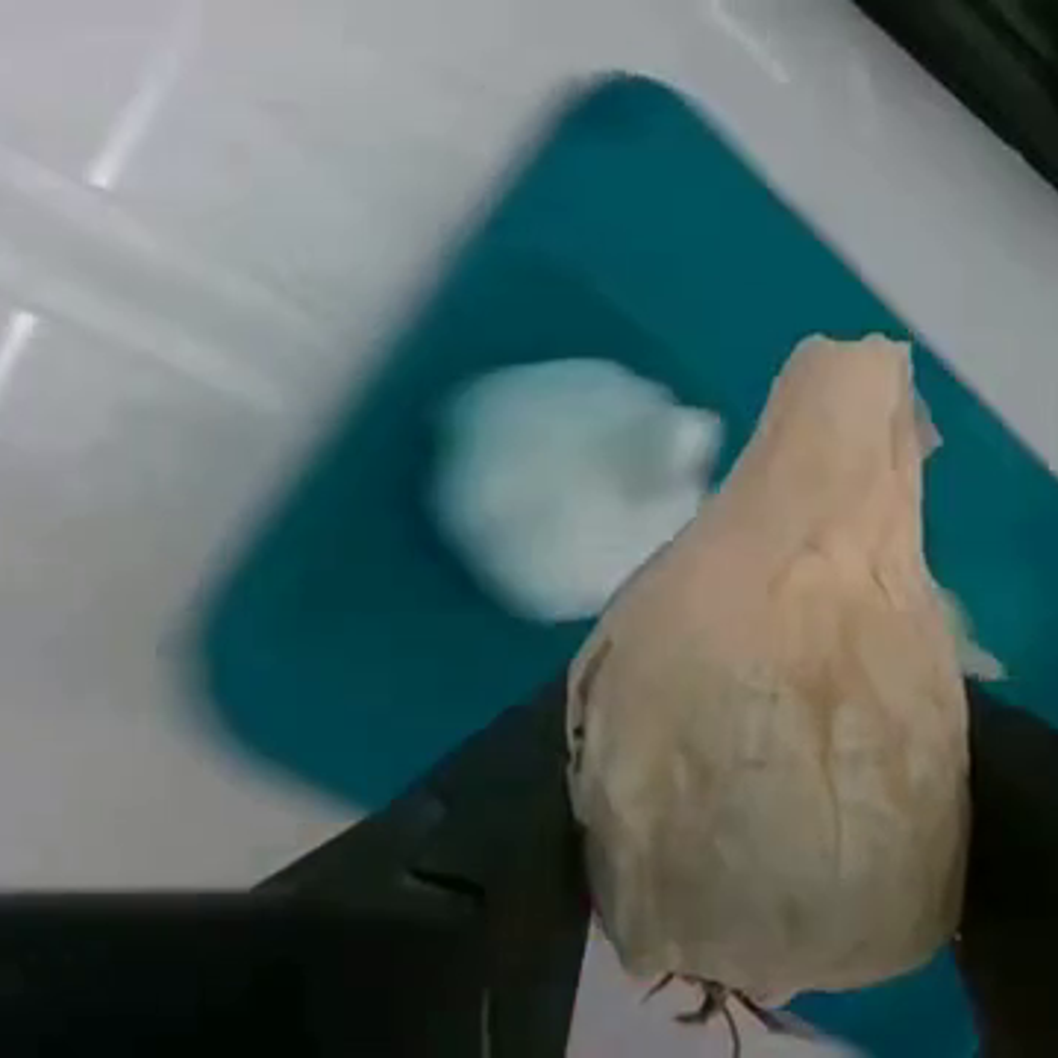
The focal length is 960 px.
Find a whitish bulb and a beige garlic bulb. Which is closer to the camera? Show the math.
Whitish bulb: pixel (577, 480), depth ~ 17.8 cm
Beige garlic bulb: pixel (774, 706), depth ~ 8.0 cm
Comparison: 8.0 < 17.8
Closer to the camera: beige garlic bulb
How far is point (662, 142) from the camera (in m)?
0.160
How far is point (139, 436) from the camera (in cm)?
18.3
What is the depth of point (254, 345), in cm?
19.0
